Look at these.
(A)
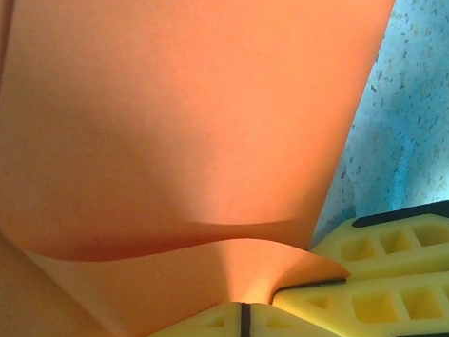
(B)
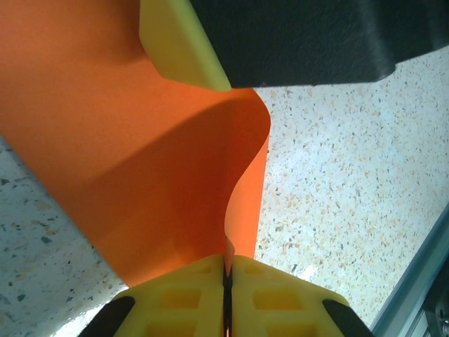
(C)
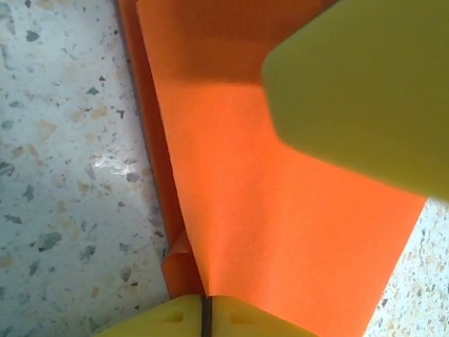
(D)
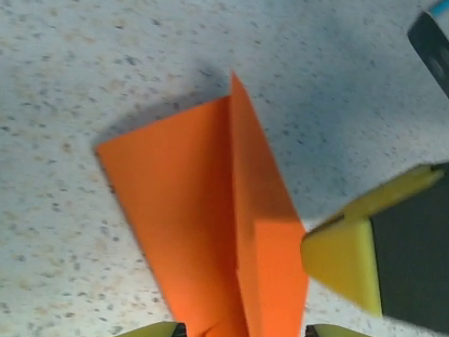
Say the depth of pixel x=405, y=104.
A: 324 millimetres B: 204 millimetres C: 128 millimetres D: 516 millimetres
A
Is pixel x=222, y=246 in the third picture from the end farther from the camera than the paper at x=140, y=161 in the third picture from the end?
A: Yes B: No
A
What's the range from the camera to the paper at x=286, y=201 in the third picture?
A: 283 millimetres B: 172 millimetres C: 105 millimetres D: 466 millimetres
C
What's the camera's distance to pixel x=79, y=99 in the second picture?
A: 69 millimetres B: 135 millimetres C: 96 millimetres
C
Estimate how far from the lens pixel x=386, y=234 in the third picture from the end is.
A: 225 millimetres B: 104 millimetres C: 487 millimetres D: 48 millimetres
A
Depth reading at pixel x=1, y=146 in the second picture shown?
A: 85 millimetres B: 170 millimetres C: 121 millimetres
A
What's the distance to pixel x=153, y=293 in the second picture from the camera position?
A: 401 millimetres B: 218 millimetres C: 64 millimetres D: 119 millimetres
C
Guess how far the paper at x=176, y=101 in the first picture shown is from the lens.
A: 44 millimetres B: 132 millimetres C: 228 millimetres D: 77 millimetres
D
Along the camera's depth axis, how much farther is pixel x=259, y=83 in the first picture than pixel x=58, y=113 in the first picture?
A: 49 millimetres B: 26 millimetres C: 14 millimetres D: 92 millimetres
B
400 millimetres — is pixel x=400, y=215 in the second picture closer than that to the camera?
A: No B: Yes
B
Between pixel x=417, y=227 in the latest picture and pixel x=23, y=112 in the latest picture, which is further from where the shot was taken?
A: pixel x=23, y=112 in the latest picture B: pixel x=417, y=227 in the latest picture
A
